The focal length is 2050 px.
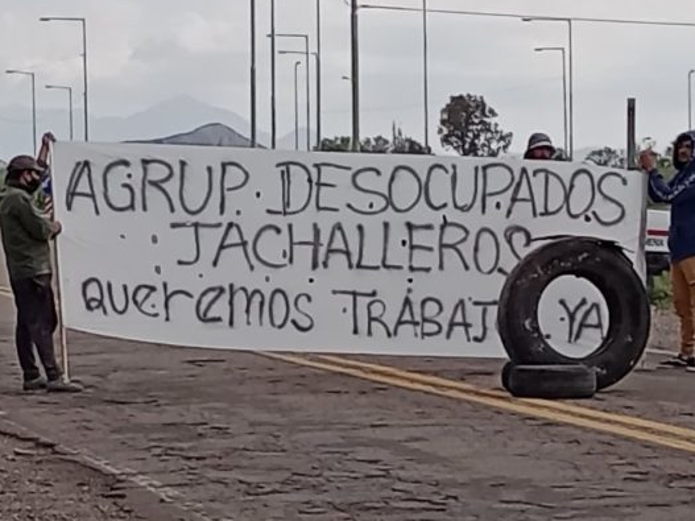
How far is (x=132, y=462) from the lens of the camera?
38.2 ft

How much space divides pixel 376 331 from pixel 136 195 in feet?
7.38

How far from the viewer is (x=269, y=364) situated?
17.4 m

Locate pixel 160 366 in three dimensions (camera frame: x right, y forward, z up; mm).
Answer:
(-1587, 17398, -895)

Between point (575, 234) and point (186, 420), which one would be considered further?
point (575, 234)

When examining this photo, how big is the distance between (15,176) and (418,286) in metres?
3.41

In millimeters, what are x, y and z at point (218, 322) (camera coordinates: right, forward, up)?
(-1037, 16469, -498)

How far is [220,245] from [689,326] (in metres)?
3.92

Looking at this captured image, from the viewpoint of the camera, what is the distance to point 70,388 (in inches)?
609

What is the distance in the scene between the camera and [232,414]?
547 inches

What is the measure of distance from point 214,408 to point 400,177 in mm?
3437

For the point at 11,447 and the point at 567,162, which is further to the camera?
the point at 567,162

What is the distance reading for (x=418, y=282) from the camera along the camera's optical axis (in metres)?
16.8

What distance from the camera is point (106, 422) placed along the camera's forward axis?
1356 centimetres

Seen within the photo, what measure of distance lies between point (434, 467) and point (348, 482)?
0.65 metres

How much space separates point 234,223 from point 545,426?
4.41 meters

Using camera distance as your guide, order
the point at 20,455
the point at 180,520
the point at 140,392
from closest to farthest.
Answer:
the point at 180,520, the point at 20,455, the point at 140,392

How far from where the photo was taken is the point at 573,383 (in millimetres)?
14478

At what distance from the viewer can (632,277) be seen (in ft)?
50.8

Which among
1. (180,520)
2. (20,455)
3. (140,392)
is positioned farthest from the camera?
(140,392)

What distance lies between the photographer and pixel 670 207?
55.8ft

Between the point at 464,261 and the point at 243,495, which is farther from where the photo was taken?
the point at 464,261

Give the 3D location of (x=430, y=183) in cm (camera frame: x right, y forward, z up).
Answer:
(69, 1696, 63)
